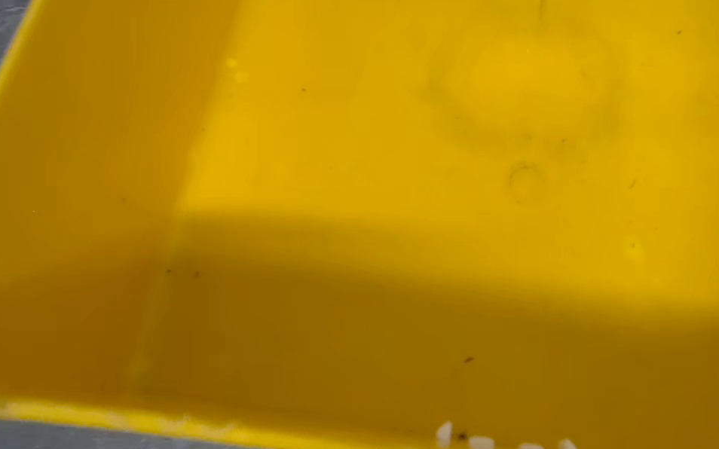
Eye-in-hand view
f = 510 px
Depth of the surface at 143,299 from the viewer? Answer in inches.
Close to 5.5 in.
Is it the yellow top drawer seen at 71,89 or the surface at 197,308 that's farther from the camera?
That's the surface at 197,308.
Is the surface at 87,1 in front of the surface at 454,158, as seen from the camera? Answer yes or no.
yes
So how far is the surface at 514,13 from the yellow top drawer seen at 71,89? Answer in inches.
~4.5 in
